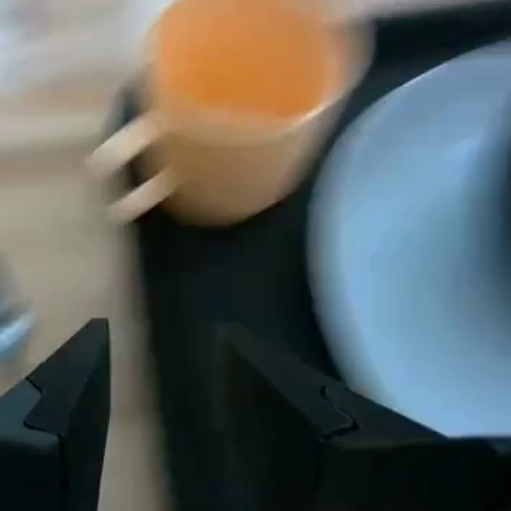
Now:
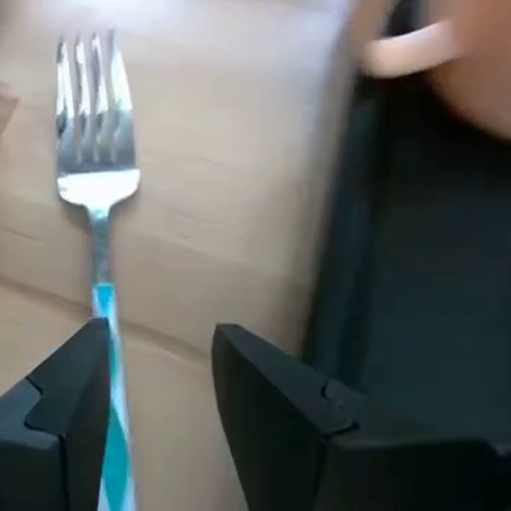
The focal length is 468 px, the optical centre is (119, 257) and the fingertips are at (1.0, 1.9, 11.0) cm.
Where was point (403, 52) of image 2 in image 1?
[142, 201]
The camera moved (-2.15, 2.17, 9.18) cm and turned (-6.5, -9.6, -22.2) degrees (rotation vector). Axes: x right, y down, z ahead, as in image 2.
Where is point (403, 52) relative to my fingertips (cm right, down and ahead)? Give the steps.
In image 1: (142, 201)
Lens distortion: small
Without the rotation = (142, 201) rotated by (6.5, 9.6, 22.2) degrees = (252, 174)
Disparity in x = 252 - 403 = -151 px
Pixels from centre = 252 - 119 = 133 px
Depth = (focal length · move right - pixels from centre · move ahead) / disparity = (468 · (-2.15) - 133 · 9.18) / (-151) = (-1006.2 - 1220.94) / (-151) = -2227.14 / (-151) = 14.7 cm
Right of the camera ≈ 9.0 cm
Down from the camera ≈ -6.6 cm
From the fingertips = (right, down, depth) - fingertips = (9.0, -6.6, 14.7) - (1.0, 1.9, 11.0) = (8.0, -8.5, 3.7) cm
Between the fingers? no
